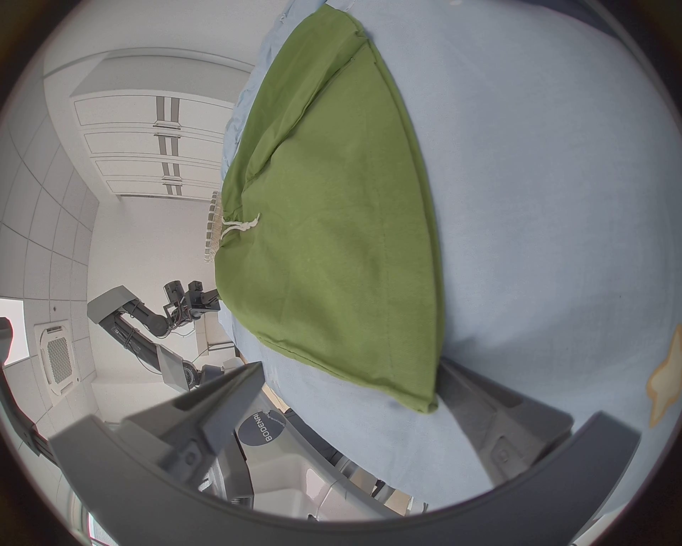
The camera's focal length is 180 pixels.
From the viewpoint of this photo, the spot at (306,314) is 13.6 cm away.
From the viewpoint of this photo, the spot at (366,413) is 10.0 cm away.
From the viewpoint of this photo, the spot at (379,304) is 8.7 cm away.
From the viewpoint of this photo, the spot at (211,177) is 162.4 cm away.
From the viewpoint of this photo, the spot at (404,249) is 7.9 cm away.
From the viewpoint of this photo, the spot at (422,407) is 6.8 cm away.
